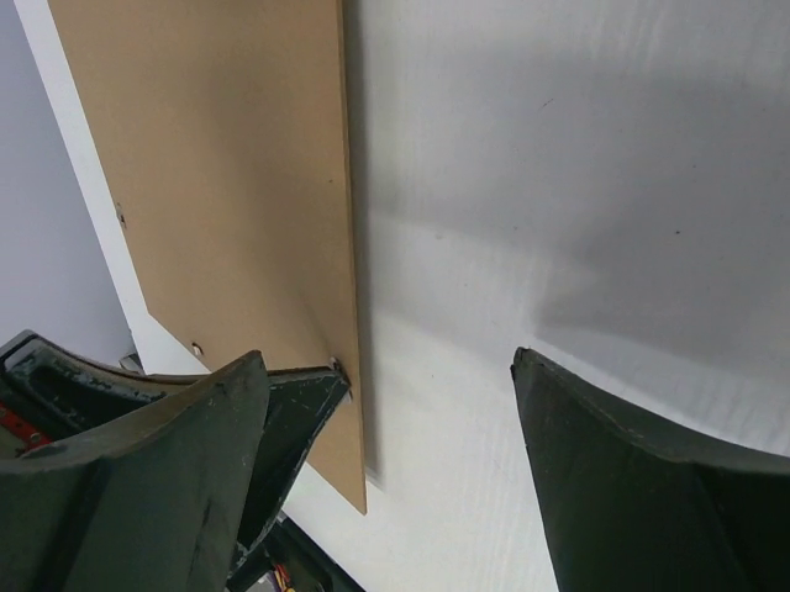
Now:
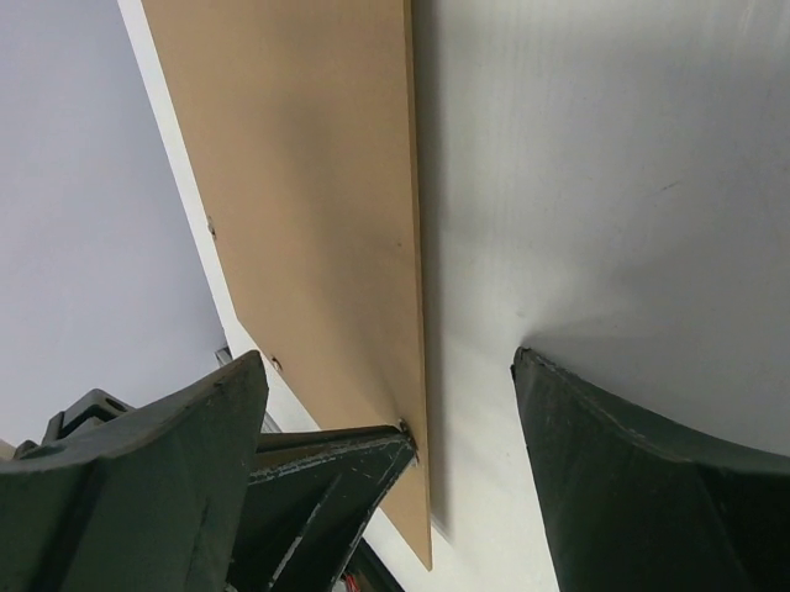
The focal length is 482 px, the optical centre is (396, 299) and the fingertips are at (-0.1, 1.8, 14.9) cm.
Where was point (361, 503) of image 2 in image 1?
[298, 438]
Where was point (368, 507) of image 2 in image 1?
[305, 444]
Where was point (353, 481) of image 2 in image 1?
[293, 412]
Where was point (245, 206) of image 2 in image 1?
[165, 181]
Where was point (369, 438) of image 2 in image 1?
[305, 373]
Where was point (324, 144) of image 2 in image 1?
[256, 103]
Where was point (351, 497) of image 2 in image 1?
[290, 429]
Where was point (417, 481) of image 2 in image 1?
[350, 419]
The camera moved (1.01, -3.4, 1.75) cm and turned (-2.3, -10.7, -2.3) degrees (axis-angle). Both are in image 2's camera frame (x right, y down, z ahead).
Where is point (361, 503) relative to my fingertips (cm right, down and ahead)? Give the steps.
Same point in image 1: (298, 438)
Lens distortion: small
Corrected for the turn = (298, 438) rotated by (2.3, 10.7, 2.3) degrees = (385, 412)
Disparity in y = 412 − 503 = -91 px
Pixels from centre = 412 − 299 = 113 px
Depth = (focal length × move down − pixels from centre × move ahead) / disparity = (482 × (-3.4) − 113 × 1.75) / (-91) = (-1638.8 − 197.75) / (-91) = -1836.55 / (-91) = 20.2 cm
Right of the camera ≈ -1.5 cm
Down from the camera ≈ 8.7 cm
Offset = (right, down, depth) − fingertips = (-1.5, 8.7, 20.2) − (-0.1, 1.8, 14.9) = (-1.4, 6.9, 5.3) cm
Between the fingers? no
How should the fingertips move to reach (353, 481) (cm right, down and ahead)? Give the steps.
Same point in image 1: (293, 412)
Lens distortion: small
Corrected for the turn = (293, 412) rotated by (2.3, 10.7, 2.3) degrees = (381, 387)
Disparity in y = 387 − 481 = -94 px
Pixels from centre = 387 − 299 = 88 px
Depth = (focal length × move down − pixels from centre × move ahead) / disparity = (482 × (-3.4) − 88 × 1.75) / (-94) = (-1638.8 − 154) / (-94) = -1792.8 / (-94) = 19.1 cm
Right of the camera = (x − centre x) × depth / focal length = (353 − 396) × 19.1 / 482 = -1.7 cm
Down from the camera = (y − centre y) × depth / focal length = (481 − 299) × 19.1 / 482 = 7.2 cm
Offset = (right, down, depth) − fingertips = (-1.7, 7.2, 19.1) − (-0.1, 1.8, 14.9) = (-1.6, 5.4, 4.2) cm
Between the fingers? no
